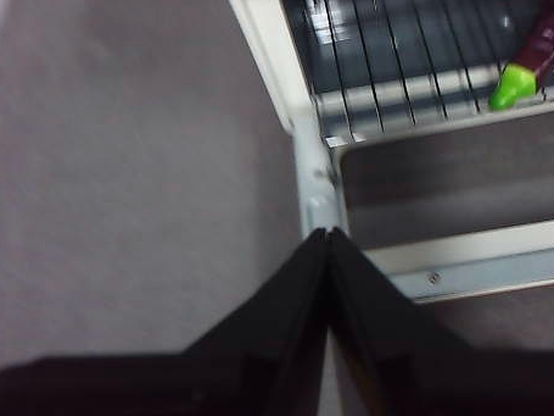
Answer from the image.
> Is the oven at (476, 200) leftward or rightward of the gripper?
Right, as far as I can tell.
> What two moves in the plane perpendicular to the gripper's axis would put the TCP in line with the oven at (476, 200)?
You'd move 11.8 centimetres to the right and 13.3 centimetres down.
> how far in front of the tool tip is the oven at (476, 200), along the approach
Approximately 29.1 centimetres.
